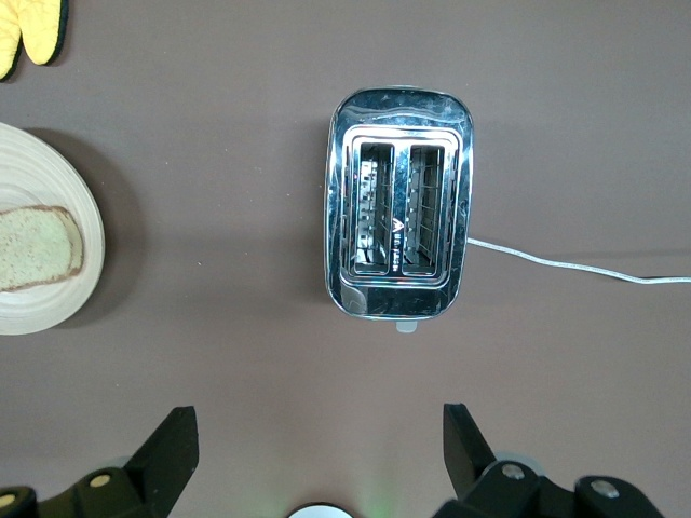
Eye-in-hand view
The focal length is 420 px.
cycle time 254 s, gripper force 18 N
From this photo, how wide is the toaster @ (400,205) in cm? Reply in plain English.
Side to side, the width of the toaster @ (400,205) is about 16 centimeters.
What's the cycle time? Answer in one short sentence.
The cycle time is 254 s.
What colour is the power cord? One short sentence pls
The power cord is white.
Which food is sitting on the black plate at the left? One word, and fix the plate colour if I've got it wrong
White
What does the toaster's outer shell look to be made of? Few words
Shiny, chrome-like metal
